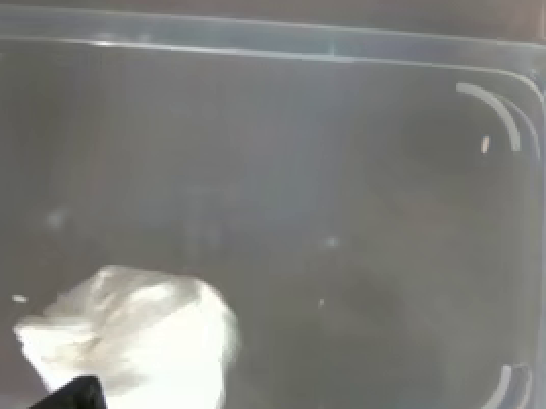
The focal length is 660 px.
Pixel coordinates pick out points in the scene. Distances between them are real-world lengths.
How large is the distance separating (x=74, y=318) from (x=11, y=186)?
7.3cm

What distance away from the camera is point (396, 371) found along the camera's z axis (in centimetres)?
27.3

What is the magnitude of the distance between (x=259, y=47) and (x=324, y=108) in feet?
0.14

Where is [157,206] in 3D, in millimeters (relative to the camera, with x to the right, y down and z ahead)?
(-49, 1, 300)

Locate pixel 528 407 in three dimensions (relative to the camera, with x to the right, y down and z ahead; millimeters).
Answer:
(105, 84, 263)

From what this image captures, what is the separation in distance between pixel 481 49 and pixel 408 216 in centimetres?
8.2

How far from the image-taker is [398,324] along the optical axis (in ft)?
0.91

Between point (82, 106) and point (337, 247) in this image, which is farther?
point (82, 106)

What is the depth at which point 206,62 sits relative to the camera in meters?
0.31

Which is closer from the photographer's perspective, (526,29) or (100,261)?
(526,29)

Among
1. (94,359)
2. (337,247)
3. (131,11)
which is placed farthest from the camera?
(131,11)

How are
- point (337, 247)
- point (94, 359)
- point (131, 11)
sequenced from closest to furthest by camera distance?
point (94, 359) < point (337, 247) < point (131, 11)

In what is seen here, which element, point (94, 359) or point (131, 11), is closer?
point (94, 359)

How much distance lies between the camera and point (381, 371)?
0.27m

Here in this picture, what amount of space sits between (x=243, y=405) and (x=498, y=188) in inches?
5.57

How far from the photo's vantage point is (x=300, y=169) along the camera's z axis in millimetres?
292

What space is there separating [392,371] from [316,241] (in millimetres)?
63

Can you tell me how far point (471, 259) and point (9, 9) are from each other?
23.7 centimetres

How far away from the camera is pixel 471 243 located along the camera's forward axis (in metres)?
0.28

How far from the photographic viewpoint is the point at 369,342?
27.7 centimetres

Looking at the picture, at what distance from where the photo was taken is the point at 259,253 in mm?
289

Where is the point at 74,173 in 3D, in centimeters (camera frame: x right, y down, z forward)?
(-8.6, -1.4, 30.8)

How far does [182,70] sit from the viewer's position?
308 millimetres
